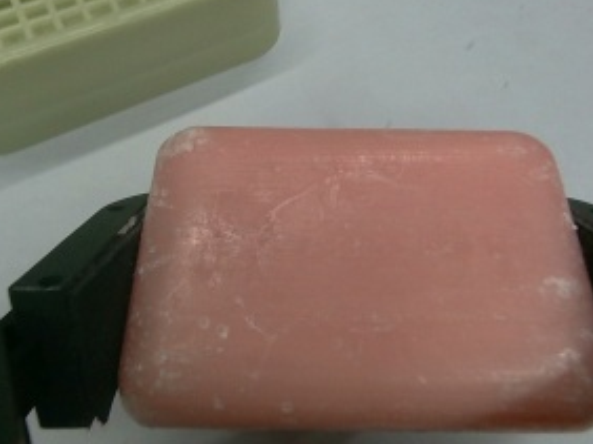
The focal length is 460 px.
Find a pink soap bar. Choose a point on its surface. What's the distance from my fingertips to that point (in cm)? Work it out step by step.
Where the fingertips would meet: pixel (341, 222), depth ≈ 11.4 cm
Pink soap bar: pixel (362, 297), depth ≈ 6.9 cm
Ahead = object depth − fingertip depth = 6.9 − 11.4 = -4.5 cm
Right of the fingertips ≈ -0.1 cm
Down from the fingertips ≈ 0.8 cm
Distance = √(ahead² + right² + down²) = √((-4.5)² + (-0.1)² + 0.8²) = 4.6 cm
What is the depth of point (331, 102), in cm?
16.5
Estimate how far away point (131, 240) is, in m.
0.077
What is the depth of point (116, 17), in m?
0.134
